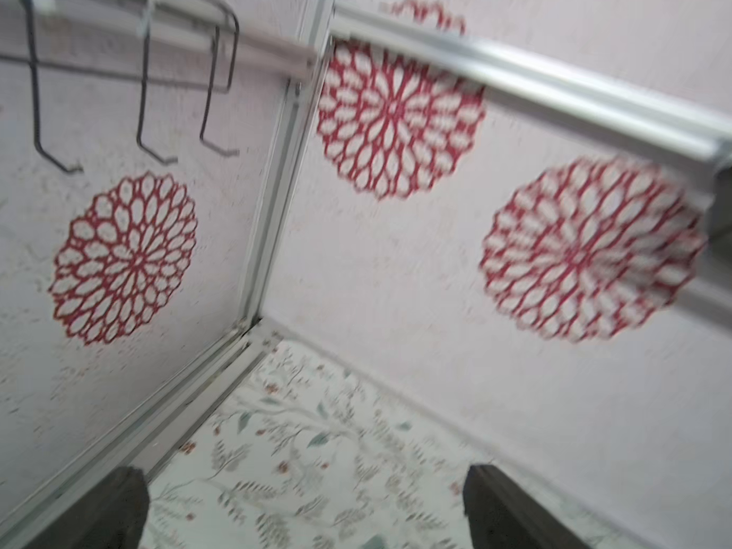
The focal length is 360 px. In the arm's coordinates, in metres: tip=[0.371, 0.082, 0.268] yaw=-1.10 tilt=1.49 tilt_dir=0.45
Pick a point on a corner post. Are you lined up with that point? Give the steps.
Corner post: pixel (279, 188)
Going straight down, the gripper lands: below the image
Gap right in the image ~ -0.040 m
Gap up in the image ~ 0.438 m
Image right, in the arm's axes = (cos(yaw), sin(yaw)) = (cos(-1.10), sin(-1.10)) = (0.454, -0.891)
Image up, in the arm's axes = (-sin(yaw), cos(yaw)) = (0.891, 0.454)
Move = gap right * image right + gap up * image up = -0.040 * (0.454, -0.891) + 0.438 * (0.891, 0.454) = (0.372, 0.234) m
Goal = tip + move = (0.371, 0.082) + (0.372, 0.234) = (0.743, 0.316) m
Length of the move = sqrt(0.372**2 + 0.234**2) = 0.439 m
Lined up (within 0.02 m)? 0.439 >= 0.02, so no
